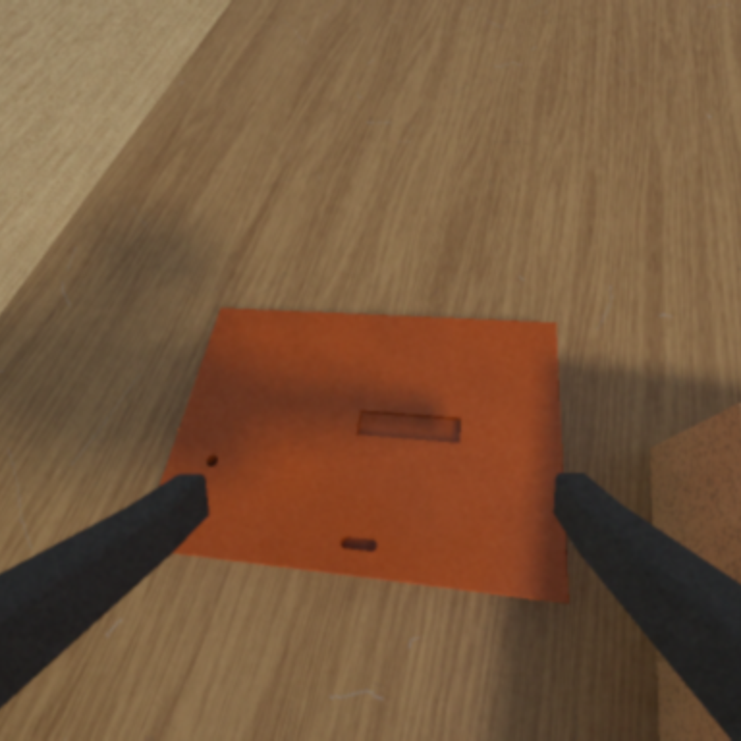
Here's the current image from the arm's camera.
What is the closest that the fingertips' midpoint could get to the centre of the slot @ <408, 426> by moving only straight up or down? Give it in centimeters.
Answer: 3.3 centimetres
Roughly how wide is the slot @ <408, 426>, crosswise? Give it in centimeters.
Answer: 1.0 centimetres
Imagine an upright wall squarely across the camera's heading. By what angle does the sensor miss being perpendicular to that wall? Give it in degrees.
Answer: 26 deg
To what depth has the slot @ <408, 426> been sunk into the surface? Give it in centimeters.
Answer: 0.4 centimetres
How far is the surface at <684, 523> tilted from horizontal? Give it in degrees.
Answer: 90 deg
